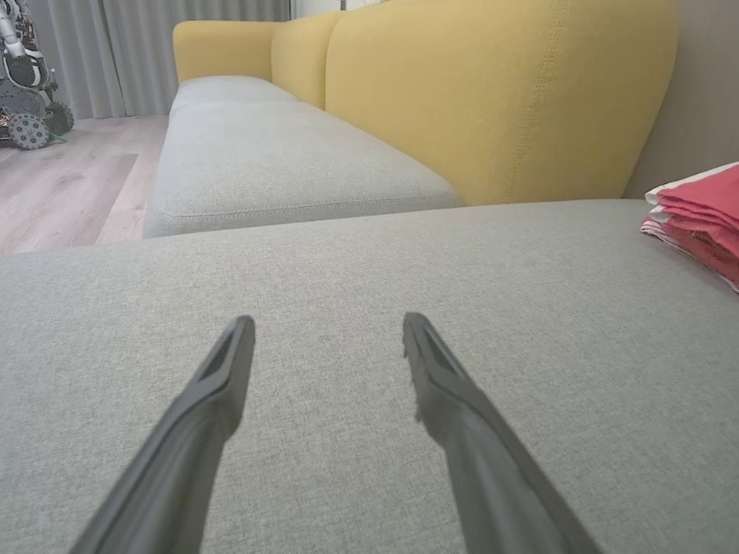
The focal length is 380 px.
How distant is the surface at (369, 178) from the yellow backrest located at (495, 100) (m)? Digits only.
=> 0.252
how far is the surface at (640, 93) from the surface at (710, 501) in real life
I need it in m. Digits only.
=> 0.696
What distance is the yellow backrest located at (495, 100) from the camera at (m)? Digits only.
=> 0.683
